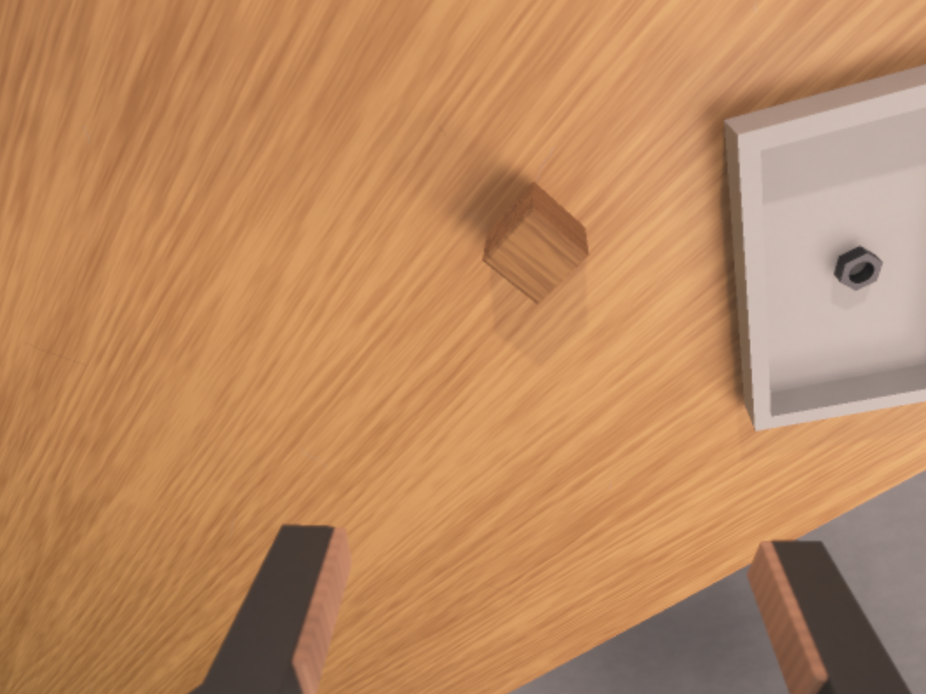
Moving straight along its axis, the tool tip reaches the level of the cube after 11.6 cm.
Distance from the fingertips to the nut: 17.8 cm.
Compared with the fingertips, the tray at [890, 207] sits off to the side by 12.2 cm right.
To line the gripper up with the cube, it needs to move 0.1 cm left.
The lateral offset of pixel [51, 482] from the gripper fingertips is 25.1 cm left.
